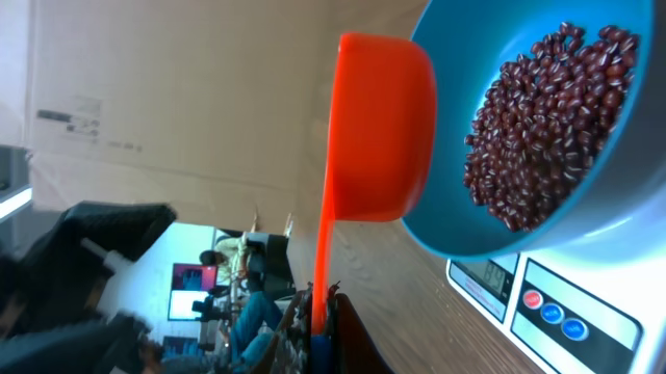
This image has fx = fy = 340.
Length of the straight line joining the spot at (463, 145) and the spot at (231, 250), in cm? 400.8 centimetres.
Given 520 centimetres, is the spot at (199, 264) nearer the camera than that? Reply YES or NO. YES.
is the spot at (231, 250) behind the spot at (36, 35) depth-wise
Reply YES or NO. YES.
